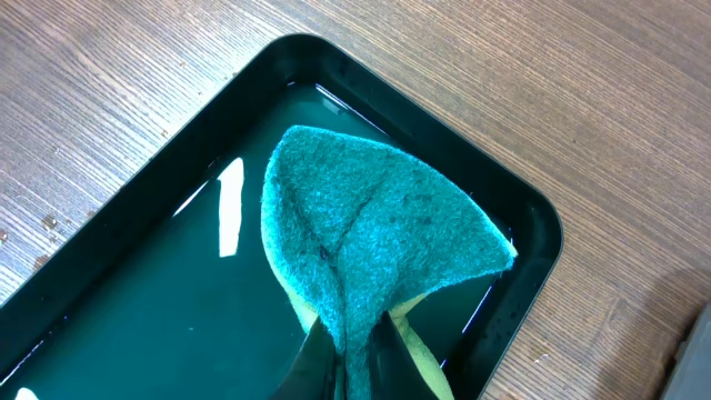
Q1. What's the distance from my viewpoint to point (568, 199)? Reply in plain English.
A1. The image puts point (568, 199) at a depth of 231 millimetres.

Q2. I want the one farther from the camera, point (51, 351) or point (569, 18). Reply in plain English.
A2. In this photo, of point (51, 351) and point (569, 18), the more distant one is point (569, 18).

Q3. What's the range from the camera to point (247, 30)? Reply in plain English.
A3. Point (247, 30) sits 241 millimetres from the camera.

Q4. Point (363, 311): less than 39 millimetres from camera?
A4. no

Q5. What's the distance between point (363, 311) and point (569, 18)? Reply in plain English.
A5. Going straight from point (363, 311) to point (569, 18) covers 297 millimetres.

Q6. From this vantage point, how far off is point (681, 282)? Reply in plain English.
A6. Point (681, 282) appears at a camera distance of 223 millimetres.

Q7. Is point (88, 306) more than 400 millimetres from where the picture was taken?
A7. no

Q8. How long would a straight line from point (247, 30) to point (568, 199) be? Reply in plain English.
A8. The distance from point (247, 30) to point (568, 199) is 239 millimetres.

